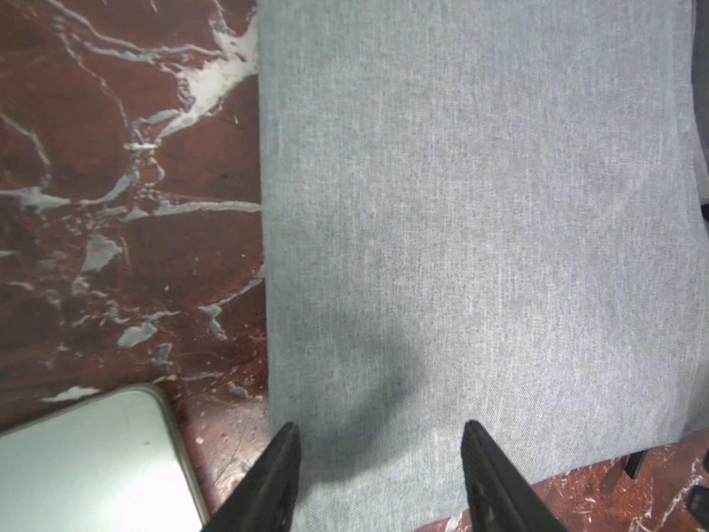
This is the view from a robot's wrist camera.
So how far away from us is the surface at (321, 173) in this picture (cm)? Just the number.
11.6
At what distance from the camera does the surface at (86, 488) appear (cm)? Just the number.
11.1
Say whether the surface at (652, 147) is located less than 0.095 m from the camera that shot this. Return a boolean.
False
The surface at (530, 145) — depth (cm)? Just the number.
11.3
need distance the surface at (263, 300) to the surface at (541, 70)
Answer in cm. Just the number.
14.7
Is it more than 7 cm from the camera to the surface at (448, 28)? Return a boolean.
True
